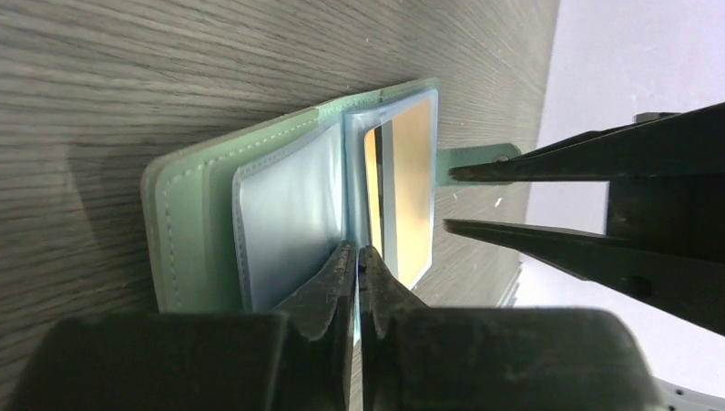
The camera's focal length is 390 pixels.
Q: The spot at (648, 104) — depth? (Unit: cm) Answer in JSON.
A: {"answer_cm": 59.0}
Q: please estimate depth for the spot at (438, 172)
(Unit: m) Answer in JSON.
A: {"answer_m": 0.198}
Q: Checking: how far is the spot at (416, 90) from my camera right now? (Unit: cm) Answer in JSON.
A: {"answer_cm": 17.9}
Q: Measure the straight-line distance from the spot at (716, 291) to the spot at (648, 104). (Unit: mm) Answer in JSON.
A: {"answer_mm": 606}
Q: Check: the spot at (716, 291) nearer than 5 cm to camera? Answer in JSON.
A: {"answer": false}
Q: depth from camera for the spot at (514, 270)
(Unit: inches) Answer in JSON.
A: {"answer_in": 25.6}
